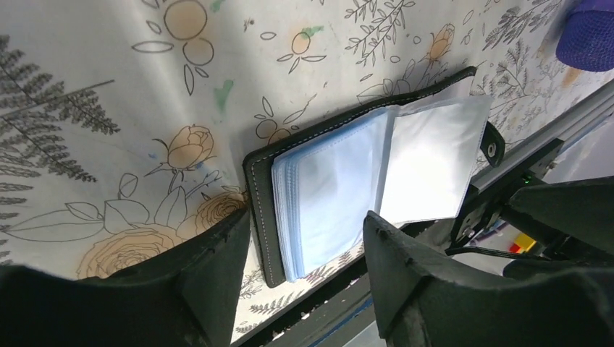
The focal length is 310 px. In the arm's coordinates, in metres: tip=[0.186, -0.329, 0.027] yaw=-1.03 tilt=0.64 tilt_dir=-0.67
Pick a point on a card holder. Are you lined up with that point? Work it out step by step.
Card holder: at (258, 159)
Where the gripper would land if lowered straight down: (296, 208)
Gap right in the image ≈ -0.015 m
Gap up in the image ≈ 0.033 m
Image right, in the arm's axes = (cos(yaw), sin(yaw)) = (cos(-1.03), sin(-1.03)) = (0.515, -0.857)
Image up, in the arm's axes = (-sin(yaw), cos(yaw)) = (0.857, 0.515)
Move = gap right × image right + gap up × image up = -0.015 × (0.515, -0.857) + 0.033 × (0.857, 0.515) = (0.021, 0.030) m
New position = tip + move = (0.186, -0.329) + (0.021, 0.030) = (0.207, -0.299) m
Length of the move = √(0.021² + 0.030²) = 0.037 m
Lined up (within 0.02 m)? 0.037 ≥ 0.02, so no
